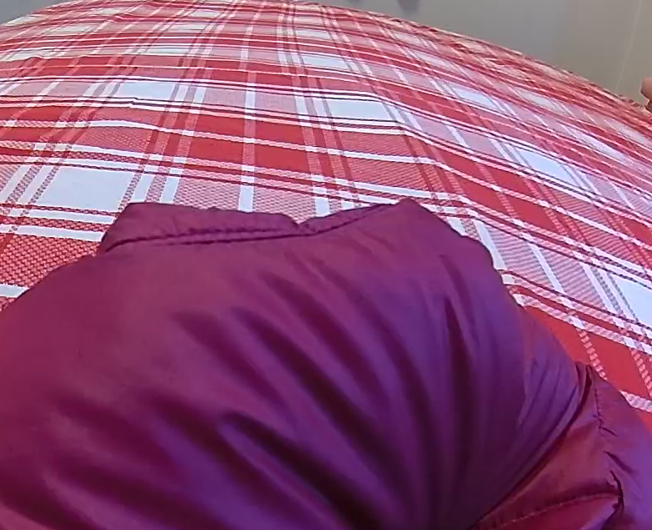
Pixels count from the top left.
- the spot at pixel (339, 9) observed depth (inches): 37
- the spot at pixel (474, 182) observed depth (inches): 12
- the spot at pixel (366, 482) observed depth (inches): 3
